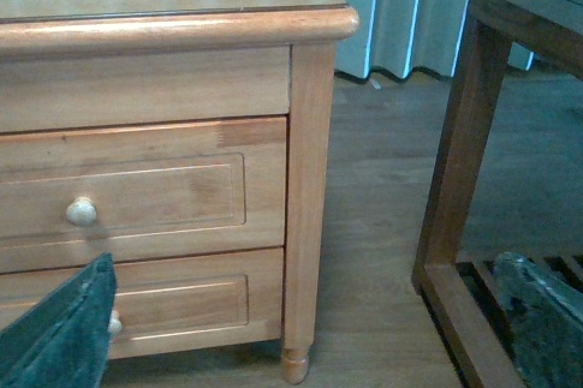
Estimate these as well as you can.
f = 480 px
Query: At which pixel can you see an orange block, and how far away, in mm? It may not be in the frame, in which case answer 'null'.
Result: null
